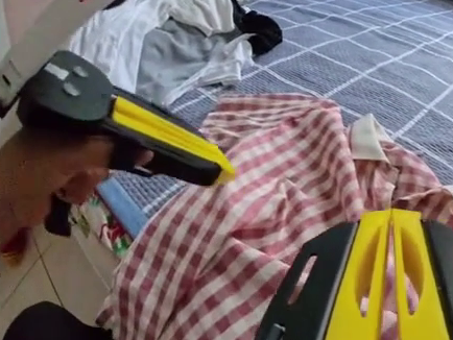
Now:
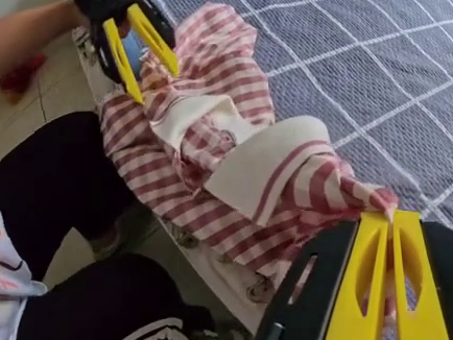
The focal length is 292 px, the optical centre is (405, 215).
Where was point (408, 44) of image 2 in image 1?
[440, 119]
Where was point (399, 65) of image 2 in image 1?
[445, 146]
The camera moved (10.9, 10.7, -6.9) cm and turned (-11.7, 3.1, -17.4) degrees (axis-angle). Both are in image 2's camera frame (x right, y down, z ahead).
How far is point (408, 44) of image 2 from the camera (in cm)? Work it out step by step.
Match in image 1: (440, 119)
Lens distortion: too large to triangulate
Depth ≈ 60.1 cm
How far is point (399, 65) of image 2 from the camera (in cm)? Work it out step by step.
Match in image 1: (445, 146)
Lens distortion: too large to triangulate
Depth ≈ 55.9 cm
